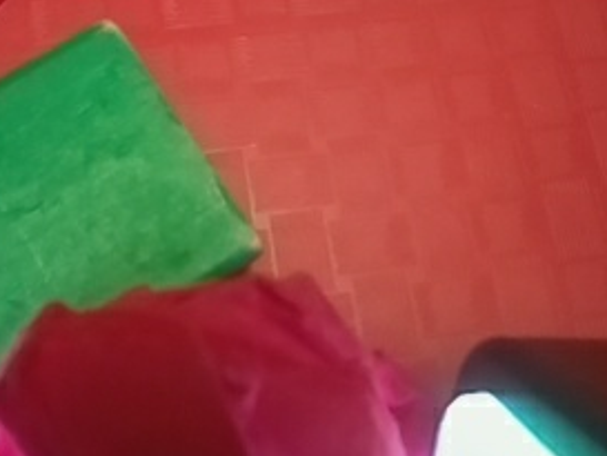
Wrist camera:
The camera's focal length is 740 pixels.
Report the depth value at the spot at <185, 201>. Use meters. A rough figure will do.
0.08 m
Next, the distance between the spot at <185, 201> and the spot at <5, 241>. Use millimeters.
21 mm
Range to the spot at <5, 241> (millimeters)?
79 mm
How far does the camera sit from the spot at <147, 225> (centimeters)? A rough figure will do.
8 cm
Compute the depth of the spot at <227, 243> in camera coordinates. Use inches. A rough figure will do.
3 in
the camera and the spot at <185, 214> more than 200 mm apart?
No
